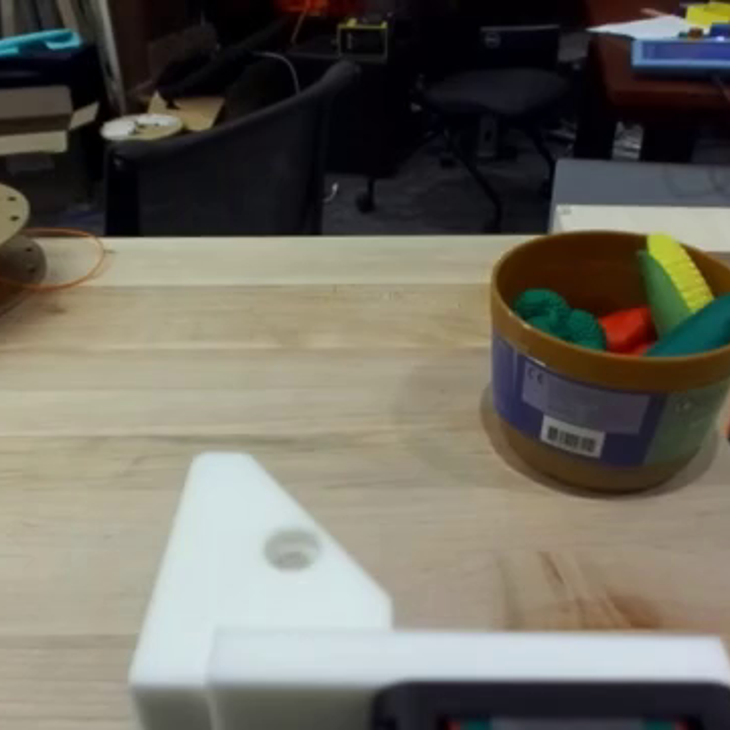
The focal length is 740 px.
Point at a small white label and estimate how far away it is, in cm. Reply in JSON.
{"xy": [578, 439], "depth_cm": 37.7}
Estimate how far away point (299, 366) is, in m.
0.505
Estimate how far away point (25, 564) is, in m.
0.369
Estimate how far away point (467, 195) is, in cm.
283.2
